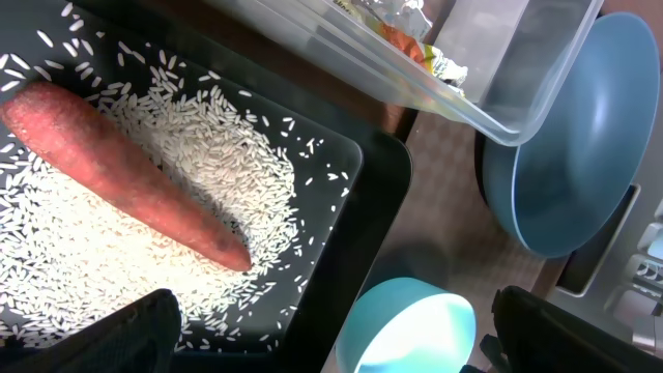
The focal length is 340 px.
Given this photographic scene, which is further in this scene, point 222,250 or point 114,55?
point 222,250

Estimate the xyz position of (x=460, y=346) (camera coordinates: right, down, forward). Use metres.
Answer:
(0.107, 0.135, 0.284)

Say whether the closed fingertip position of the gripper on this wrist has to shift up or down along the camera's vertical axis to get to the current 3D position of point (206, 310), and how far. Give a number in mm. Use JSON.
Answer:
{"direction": "down", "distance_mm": 43}

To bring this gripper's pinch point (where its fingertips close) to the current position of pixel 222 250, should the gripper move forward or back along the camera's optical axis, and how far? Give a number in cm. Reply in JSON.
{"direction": "forward", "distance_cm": 8.5}

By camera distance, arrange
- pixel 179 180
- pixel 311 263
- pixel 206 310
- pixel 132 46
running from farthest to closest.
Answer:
pixel 311 263
pixel 206 310
pixel 179 180
pixel 132 46

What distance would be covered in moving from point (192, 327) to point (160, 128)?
124 millimetres

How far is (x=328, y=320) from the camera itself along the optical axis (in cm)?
22.8

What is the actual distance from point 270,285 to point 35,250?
0.12m

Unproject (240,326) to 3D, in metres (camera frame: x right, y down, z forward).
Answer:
(-0.063, 0.094, 0.225)

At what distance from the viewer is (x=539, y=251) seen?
0.29m

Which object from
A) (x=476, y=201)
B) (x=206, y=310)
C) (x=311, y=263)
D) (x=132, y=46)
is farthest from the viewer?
(x=476, y=201)

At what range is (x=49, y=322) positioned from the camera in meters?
0.17

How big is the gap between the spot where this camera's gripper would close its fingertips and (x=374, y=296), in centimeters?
16.5

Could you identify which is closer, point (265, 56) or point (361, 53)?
point (361, 53)

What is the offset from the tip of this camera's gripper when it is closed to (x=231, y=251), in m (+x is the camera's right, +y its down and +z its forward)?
(-0.055, 0.002, 0.090)

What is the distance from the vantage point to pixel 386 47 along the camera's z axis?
11.9 centimetres

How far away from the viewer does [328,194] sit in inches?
8.90

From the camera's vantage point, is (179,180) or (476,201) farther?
(476,201)

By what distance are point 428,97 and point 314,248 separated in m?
0.13

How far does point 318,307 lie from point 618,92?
33.7 cm

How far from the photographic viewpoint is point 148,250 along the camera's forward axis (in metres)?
0.18

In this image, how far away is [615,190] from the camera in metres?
0.33

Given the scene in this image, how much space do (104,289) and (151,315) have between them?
0.12m

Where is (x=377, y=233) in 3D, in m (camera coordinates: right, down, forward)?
(0.028, 0.030, 0.216)

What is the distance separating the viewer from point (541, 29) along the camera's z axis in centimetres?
16.6

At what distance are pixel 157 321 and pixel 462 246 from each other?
0.28m

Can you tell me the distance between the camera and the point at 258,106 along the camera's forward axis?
18.7 centimetres
